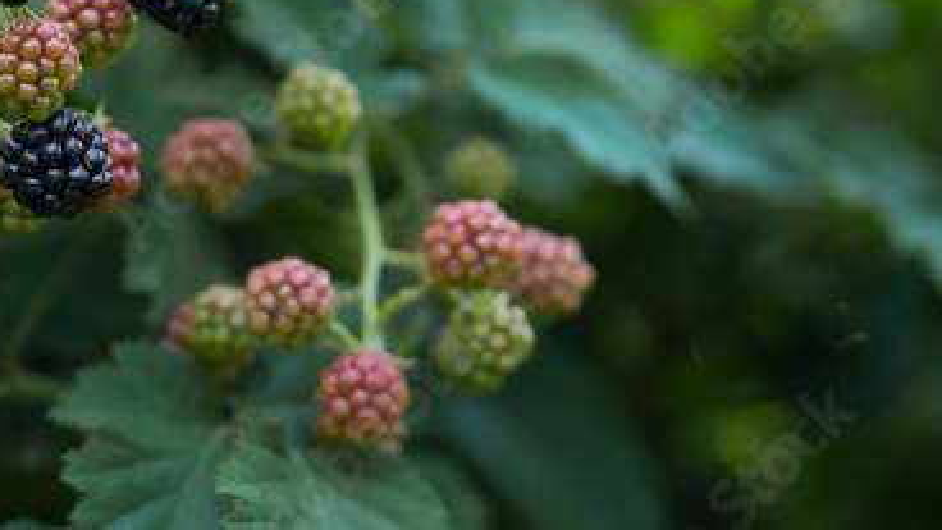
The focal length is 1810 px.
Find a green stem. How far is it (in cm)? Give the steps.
Position in the image: (369, 239)
Edges: (362, 126), (375, 349)
Size in pixels = sqrt((375 - 362)**2 + (349 - 126)**2) = 223 px
Real size ~ 4.6 cm
Depth = focal length * real size / size in pixels = 1810 * 4.6 / 223 = 37.3 cm
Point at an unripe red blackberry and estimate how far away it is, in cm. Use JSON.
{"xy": [26, 70], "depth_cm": 28.5}
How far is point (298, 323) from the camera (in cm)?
31.9
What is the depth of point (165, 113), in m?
0.40
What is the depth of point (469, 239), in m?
0.33
